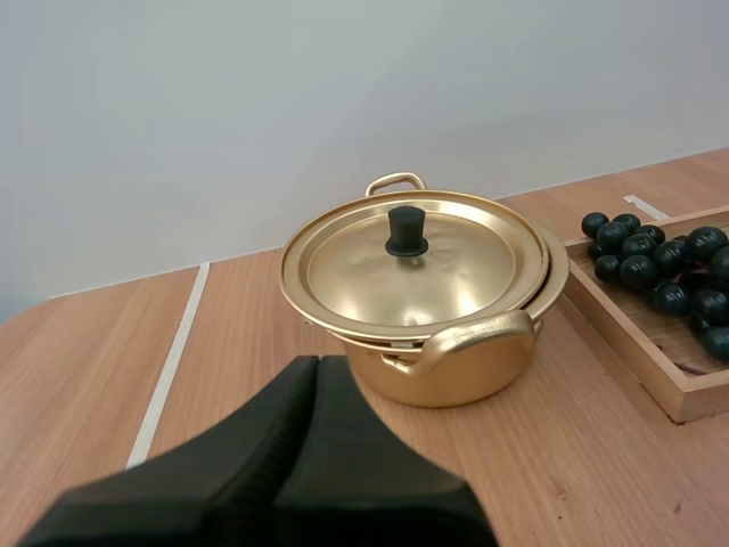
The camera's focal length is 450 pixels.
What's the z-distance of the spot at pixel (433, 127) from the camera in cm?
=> 45.1 cm
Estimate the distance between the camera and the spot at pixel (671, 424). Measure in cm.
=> 23.8 cm
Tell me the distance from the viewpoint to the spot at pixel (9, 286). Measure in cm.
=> 48.3 cm
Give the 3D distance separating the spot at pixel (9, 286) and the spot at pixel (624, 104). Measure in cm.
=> 69.4 cm
